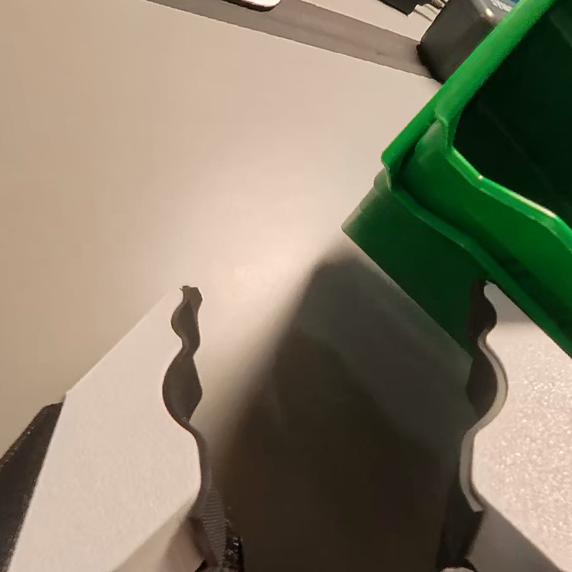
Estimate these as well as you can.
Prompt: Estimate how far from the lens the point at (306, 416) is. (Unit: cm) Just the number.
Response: 18.5

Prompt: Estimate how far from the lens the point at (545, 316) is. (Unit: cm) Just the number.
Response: 13.0

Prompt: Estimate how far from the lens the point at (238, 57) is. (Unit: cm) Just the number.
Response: 28.8

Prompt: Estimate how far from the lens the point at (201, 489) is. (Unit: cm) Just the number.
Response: 7.1

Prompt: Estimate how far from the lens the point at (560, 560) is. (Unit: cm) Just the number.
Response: 5.5

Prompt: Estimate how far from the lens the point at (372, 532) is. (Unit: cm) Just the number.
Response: 17.1

